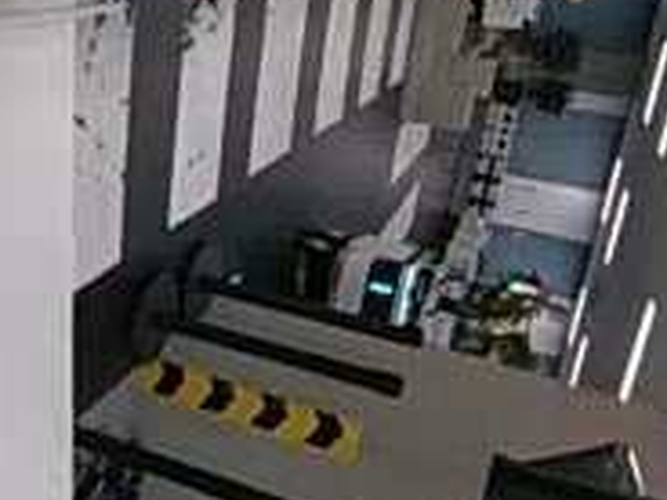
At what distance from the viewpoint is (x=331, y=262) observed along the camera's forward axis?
4472 millimetres

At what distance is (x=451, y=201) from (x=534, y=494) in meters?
12.044

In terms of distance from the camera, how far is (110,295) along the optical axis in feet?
7.825

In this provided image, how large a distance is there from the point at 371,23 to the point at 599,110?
10832 millimetres

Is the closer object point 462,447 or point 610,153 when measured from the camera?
point 462,447

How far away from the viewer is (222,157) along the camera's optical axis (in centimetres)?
302.2

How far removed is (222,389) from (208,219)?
0.704 metres

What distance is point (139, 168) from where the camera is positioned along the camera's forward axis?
237.4 centimetres

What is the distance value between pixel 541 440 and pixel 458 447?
0.311 metres

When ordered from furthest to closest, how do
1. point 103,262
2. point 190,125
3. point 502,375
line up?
1. point 502,375
2. point 190,125
3. point 103,262

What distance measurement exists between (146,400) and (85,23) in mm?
1430

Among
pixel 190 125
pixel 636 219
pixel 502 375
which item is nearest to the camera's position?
pixel 190 125

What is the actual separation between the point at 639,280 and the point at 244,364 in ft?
25.965

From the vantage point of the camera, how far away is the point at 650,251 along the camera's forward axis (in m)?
9.546

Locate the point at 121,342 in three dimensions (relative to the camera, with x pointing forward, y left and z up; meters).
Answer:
(2.544, 0.702, -0.305)

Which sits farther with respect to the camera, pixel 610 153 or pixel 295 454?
pixel 610 153

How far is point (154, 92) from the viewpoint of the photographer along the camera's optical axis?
7.670 feet

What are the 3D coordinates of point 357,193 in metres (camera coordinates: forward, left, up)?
(5.707, -0.149, 0.408)

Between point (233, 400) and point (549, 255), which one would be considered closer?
point (233, 400)

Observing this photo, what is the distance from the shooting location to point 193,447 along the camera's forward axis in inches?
109.27

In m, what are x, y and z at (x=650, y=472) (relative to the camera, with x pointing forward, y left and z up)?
(2.688, -0.993, -0.706)

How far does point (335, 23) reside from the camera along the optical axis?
4.114m

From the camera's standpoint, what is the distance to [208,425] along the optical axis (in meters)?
2.742
